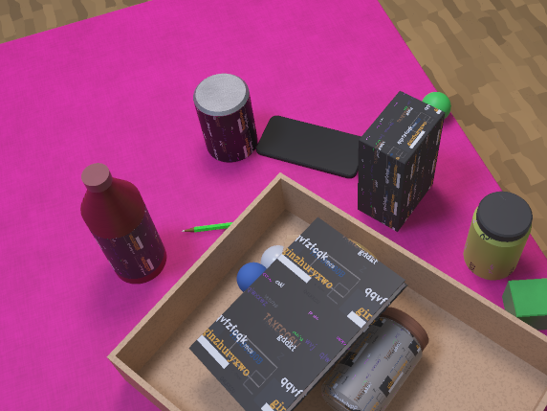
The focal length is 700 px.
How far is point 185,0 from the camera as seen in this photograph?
1.19 m

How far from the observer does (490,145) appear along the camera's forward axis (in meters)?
1.84

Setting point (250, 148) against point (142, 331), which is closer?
point (142, 331)

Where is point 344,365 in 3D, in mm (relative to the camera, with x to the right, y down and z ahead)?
(77, 171, 756)

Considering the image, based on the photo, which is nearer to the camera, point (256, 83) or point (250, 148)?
point (250, 148)

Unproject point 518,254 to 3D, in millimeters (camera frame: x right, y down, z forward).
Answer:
(288, 57, 813)

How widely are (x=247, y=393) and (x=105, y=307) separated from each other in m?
0.25

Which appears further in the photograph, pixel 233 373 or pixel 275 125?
pixel 275 125

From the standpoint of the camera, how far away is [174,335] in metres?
0.86

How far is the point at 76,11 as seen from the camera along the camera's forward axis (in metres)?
2.27

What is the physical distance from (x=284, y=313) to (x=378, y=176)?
0.20m

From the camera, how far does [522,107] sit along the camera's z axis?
1.90 metres

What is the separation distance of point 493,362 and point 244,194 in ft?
1.27

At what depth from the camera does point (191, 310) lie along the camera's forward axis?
871mm

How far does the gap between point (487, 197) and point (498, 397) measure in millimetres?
224

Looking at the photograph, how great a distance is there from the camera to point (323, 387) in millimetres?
756

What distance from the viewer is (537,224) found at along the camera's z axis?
67.05 inches
